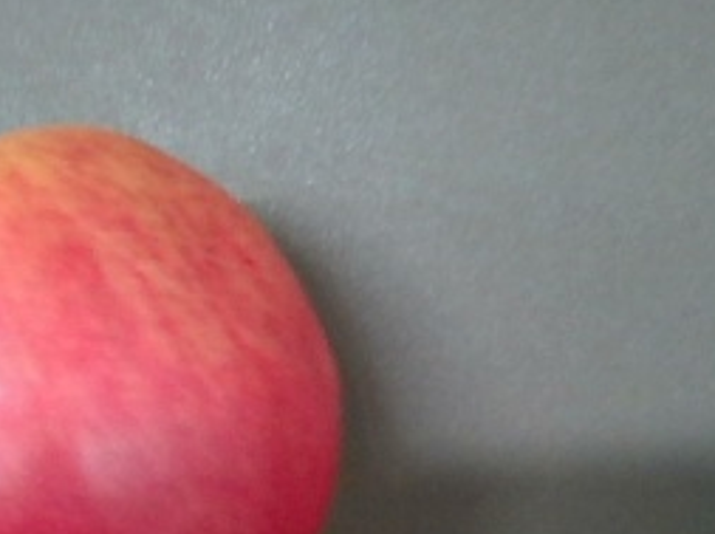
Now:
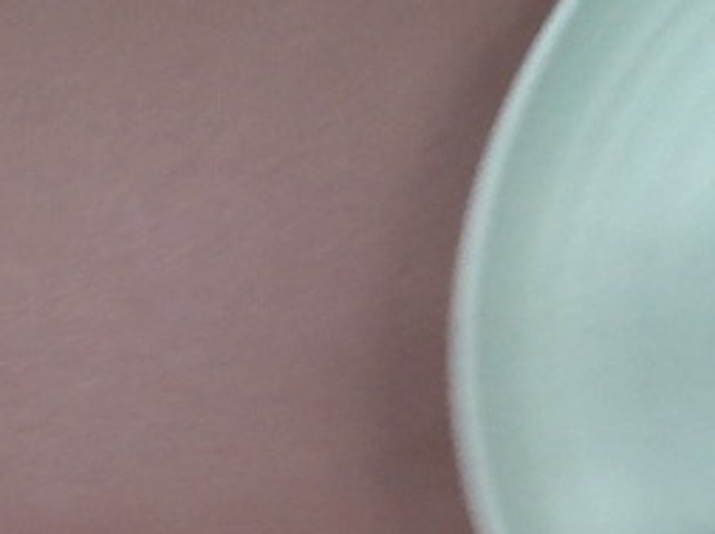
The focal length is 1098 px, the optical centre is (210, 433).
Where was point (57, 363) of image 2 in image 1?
out of view
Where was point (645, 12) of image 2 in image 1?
out of view
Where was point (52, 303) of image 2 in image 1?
out of view
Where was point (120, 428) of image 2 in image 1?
out of view
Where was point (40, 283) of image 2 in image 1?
out of view
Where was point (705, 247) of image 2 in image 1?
out of view
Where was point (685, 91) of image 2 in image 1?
out of view
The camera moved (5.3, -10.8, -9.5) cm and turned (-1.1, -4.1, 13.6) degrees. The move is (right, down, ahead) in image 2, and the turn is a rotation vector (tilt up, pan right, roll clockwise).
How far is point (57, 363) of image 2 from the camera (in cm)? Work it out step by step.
In image 1: out of view, so can't triangulate
Estimated depth ~ 25.7 cm
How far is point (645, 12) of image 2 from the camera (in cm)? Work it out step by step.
In image 1: out of view, so can't triangulate
Estimated depth ~ 19.9 cm
